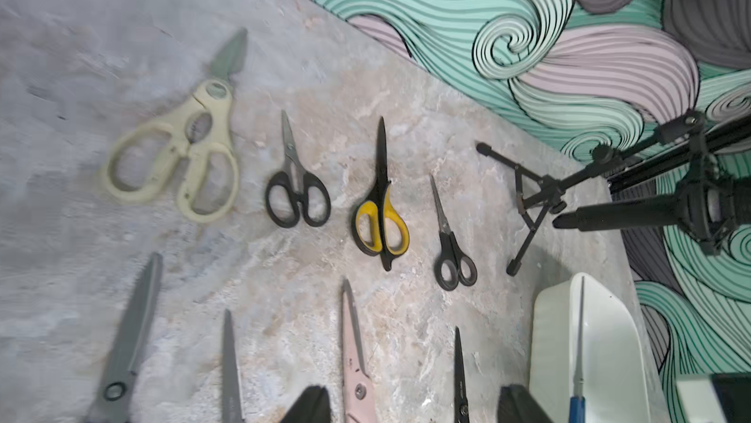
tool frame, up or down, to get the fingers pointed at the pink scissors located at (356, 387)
down
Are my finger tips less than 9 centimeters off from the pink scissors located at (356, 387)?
no
